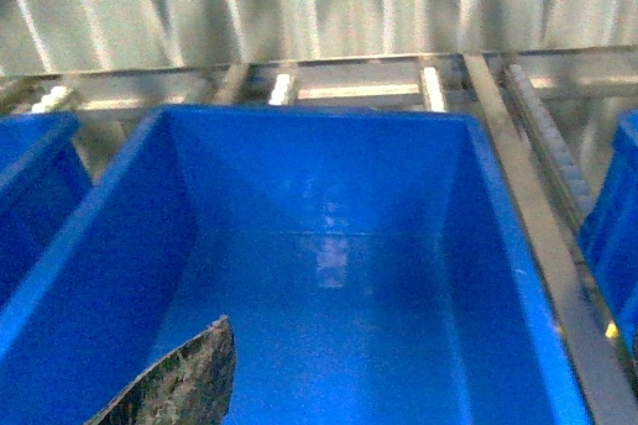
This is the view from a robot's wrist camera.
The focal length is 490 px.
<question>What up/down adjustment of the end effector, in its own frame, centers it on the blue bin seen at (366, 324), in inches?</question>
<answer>11.4 in down</answer>
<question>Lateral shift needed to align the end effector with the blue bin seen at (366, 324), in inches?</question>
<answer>1.4 in to the left</answer>
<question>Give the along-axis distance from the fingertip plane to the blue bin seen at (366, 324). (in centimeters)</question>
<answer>33.5 cm</answer>
